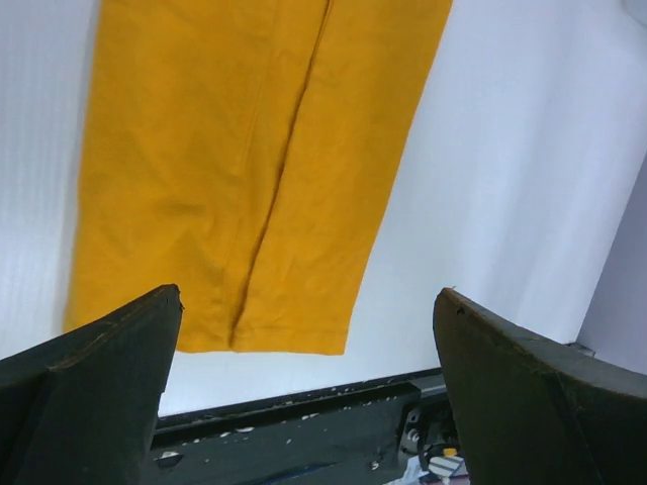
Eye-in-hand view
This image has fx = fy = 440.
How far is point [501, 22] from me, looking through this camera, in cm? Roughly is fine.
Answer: Its depth is about 38 centimeters.
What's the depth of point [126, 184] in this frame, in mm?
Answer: Somewhere near 248 millimeters.
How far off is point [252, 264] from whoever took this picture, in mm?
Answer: Estimated at 312 millimeters.
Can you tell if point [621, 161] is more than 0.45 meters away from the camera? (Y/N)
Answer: Y
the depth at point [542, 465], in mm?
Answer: Depth: 82 millimeters.
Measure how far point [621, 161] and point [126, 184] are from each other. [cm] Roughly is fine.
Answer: It's about 60 centimeters.
